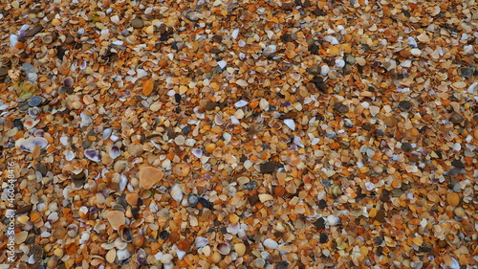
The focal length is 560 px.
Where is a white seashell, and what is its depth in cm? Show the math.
Position in the image: (32, 144)
Edge pixels: (15, 145), (47, 142)
Size in the image = √((47 − 15)² + (145 − 142)²) = 32 px
Actual size ≈ 4.3 cm
Distance = focal length × actual size ÷ size in the image = 560 × 4.3 ÷ 32 = 75.2 cm
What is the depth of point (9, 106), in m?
0.797
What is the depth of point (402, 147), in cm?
77.8
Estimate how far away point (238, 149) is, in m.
0.763
